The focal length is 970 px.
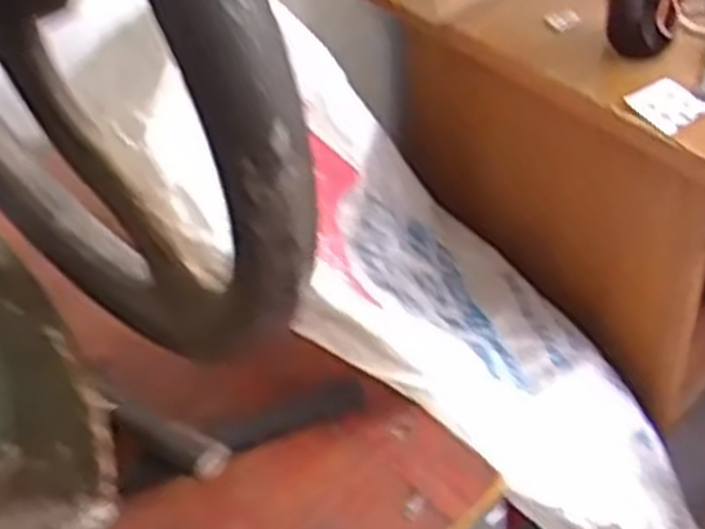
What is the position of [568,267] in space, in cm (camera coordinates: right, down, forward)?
(25.2, 0.5, 111.6)

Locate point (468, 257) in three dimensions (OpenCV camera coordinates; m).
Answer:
(0.132, -0.008, 1.098)

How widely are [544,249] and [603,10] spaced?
0.319 meters

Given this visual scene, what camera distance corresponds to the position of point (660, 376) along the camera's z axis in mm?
1113

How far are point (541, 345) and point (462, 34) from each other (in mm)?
338

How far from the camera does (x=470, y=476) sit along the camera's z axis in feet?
2.031

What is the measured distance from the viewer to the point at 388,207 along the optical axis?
3.217 feet

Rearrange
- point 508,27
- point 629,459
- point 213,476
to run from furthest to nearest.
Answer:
1. point 629,459
2. point 508,27
3. point 213,476

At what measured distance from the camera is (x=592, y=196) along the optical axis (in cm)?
99.4

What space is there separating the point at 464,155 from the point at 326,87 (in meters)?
0.294

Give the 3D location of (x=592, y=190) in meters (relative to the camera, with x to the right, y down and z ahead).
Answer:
(0.248, -0.076, 0.985)

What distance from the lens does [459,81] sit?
3.309 feet

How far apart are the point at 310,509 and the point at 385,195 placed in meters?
0.429

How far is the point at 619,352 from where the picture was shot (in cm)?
115.4

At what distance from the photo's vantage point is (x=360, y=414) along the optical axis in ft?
2.137

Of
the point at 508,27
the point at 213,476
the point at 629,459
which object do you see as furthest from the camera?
the point at 629,459

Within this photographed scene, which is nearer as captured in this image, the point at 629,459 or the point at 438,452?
the point at 438,452

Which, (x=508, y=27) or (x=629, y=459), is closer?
(x=508, y=27)

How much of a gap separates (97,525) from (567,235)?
24.61 inches

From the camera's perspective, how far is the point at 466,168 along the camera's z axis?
3.721 ft

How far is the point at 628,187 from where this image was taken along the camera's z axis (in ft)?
3.078

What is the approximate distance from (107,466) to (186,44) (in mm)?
352
